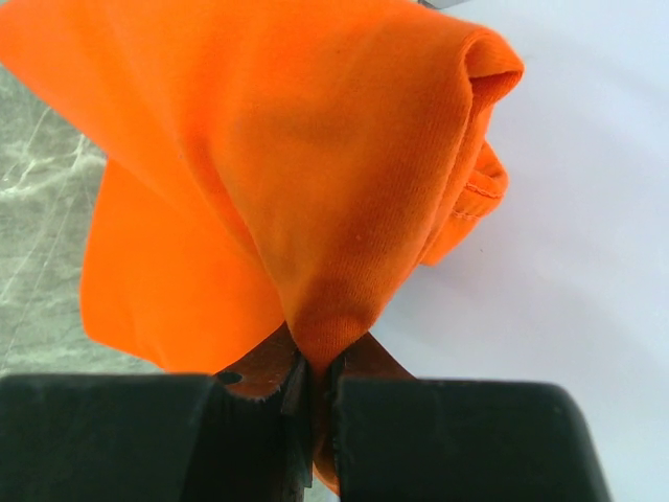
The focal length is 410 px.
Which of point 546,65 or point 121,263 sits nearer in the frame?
point 121,263

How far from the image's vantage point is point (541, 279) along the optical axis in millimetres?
309

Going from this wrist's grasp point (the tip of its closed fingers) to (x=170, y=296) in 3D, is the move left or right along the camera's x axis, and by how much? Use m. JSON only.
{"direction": "left", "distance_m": 0.090}

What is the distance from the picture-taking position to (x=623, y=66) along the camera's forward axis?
272mm

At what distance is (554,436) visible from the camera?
0.031m

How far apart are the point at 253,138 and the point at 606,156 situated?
0.853ft

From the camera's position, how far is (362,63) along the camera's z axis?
0.106m

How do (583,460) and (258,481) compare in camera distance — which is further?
(258,481)

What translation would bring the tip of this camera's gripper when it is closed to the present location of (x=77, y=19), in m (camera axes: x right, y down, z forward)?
(-0.107, -0.115, 0.023)

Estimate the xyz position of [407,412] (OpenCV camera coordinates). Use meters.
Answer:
(0.005, 0.013, 0.032)

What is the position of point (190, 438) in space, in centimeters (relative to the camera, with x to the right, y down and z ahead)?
(-1.2, 1.4, 3.1)

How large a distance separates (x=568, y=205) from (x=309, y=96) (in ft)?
0.828

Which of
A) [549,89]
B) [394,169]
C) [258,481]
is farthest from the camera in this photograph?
[549,89]

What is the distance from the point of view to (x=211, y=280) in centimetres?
21.2

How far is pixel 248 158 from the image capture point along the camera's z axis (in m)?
0.124

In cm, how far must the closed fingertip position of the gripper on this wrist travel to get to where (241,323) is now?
7.2

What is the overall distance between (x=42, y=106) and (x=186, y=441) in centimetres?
28.6

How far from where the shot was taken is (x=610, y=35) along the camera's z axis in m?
0.279

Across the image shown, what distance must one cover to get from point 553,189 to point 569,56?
98 mm

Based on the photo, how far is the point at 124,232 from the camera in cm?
23.7

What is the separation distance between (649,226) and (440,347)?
191mm

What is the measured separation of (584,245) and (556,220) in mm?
27

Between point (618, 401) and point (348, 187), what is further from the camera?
point (618, 401)

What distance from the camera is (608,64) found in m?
0.279

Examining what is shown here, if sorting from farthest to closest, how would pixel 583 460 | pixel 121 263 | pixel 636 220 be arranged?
pixel 636 220 → pixel 121 263 → pixel 583 460

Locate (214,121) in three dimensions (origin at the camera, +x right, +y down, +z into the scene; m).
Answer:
(-0.042, -0.042, 0.135)

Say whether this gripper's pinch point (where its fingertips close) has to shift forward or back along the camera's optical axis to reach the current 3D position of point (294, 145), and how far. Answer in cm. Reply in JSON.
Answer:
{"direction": "back", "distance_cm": 3.6}
